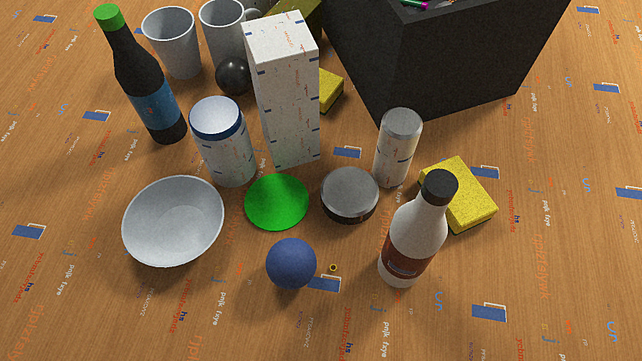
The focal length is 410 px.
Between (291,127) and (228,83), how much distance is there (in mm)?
180

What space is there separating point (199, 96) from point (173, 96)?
4.13 inches

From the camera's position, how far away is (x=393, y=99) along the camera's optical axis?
1.972 ft

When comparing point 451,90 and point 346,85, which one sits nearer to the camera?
point 451,90

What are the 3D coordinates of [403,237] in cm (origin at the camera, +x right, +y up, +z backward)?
(8.6, -6.0, -42.6)

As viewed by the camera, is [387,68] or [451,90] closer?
[387,68]

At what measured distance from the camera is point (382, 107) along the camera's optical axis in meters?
0.632

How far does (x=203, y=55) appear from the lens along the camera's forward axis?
30.34 inches

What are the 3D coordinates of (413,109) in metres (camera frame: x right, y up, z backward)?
(0.146, 0.113, -0.642)

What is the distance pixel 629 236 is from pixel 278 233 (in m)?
0.504

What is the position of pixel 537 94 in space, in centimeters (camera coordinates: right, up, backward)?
(38.3, 15.3, -71.8)

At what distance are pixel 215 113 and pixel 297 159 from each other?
6.07 inches

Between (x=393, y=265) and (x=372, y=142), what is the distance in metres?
0.242

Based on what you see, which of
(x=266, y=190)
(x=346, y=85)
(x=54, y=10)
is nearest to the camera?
(x=266, y=190)

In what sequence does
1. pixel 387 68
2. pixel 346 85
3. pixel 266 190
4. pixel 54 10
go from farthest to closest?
pixel 54 10 > pixel 346 85 > pixel 266 190 > pixel 387 68

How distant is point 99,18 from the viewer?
47.5 cm

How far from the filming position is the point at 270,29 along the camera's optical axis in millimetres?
472

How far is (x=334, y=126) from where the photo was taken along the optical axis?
0.684m

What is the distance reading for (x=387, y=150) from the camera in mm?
540

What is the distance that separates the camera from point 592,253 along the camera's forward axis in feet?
1.866

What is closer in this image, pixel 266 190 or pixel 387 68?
pixel 387 68

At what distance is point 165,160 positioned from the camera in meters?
0.650

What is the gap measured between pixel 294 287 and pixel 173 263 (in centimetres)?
16.7
